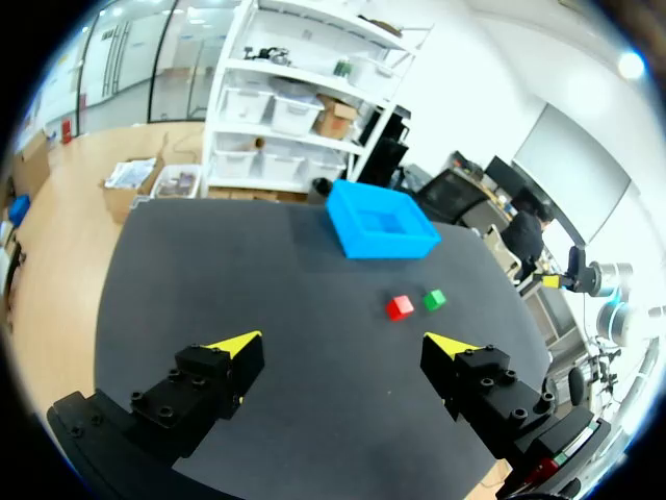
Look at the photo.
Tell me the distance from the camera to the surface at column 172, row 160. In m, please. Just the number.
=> 1.398
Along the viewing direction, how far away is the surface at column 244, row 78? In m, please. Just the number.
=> 1.114
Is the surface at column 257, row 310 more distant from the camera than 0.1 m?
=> Yes
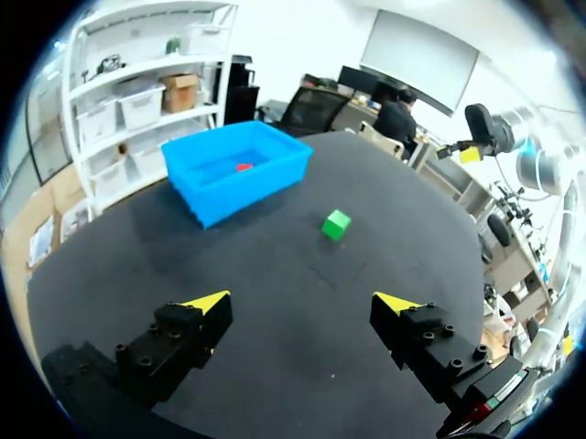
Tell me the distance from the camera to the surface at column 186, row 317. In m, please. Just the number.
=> 0.063
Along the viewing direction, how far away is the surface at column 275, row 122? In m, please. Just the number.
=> 1.176
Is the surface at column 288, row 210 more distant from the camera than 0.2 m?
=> Yes
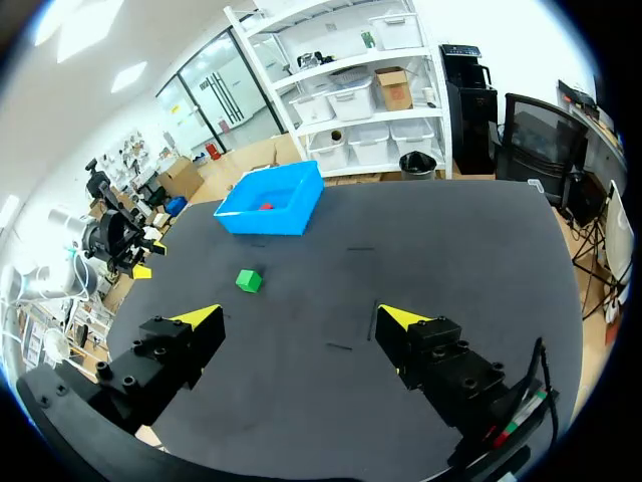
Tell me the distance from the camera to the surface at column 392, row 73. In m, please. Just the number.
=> 0.896
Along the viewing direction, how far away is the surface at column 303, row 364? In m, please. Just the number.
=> 0.246
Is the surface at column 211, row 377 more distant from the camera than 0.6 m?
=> No
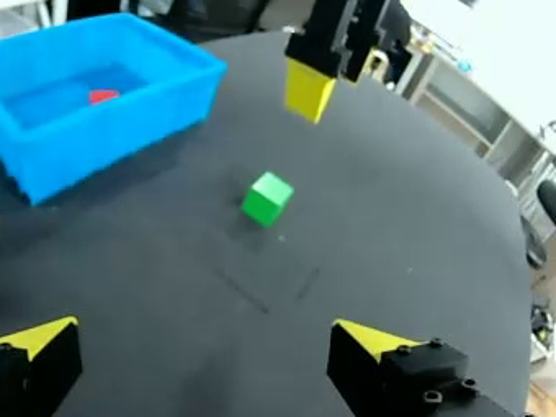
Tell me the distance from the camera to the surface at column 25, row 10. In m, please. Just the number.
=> 1.098
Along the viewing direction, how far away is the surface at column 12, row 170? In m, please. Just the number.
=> 0.208
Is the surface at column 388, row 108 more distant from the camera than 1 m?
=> No
